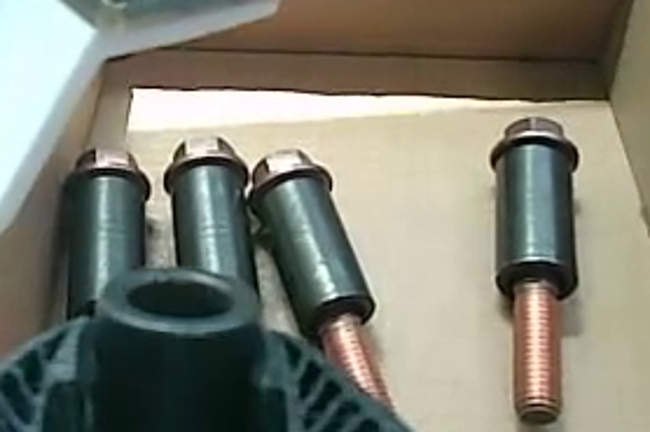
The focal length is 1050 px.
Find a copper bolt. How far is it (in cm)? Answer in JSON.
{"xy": [536, 300], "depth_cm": 23.1}
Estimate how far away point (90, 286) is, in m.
0.225
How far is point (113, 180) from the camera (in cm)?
24.4
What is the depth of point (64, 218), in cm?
24.5
